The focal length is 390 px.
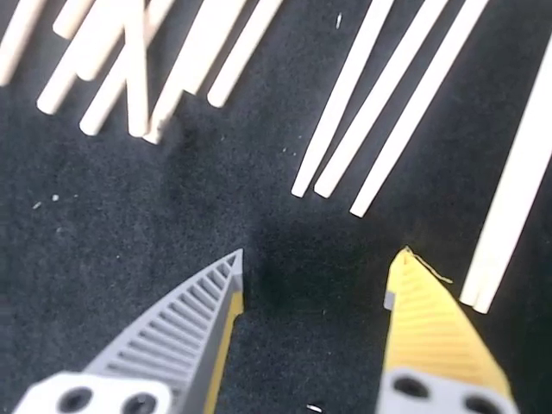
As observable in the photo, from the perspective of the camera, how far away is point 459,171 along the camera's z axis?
0.129 metres

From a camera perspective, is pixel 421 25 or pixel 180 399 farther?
pixel 421 25

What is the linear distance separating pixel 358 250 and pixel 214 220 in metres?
0.050

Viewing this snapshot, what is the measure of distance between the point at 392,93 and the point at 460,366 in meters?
0.083

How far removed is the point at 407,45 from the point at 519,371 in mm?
116

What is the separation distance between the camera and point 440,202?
0.130 m

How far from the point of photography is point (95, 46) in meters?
0.127

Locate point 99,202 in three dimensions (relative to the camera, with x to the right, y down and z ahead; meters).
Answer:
(-0.058, 0.000, 0.137)

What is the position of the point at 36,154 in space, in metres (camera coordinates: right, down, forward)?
(-0.080, -0.016, 0.137)

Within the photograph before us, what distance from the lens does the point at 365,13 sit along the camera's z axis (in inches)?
4.95

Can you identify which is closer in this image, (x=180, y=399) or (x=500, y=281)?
(x=180, y=399)

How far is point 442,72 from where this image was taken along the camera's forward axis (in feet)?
0.404

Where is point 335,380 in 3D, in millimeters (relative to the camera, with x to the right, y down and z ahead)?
(24, 63, 139)

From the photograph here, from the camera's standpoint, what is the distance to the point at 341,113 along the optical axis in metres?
0.128

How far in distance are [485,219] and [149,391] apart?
11.4 cm

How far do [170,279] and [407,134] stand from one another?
0.307 ft

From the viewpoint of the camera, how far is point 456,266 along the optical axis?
132 mm

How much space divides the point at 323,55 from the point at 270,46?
0.058 ft

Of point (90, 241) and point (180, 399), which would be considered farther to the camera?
point (90, 241)

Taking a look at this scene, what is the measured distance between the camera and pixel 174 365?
0.083 metres

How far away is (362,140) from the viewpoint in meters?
0.128
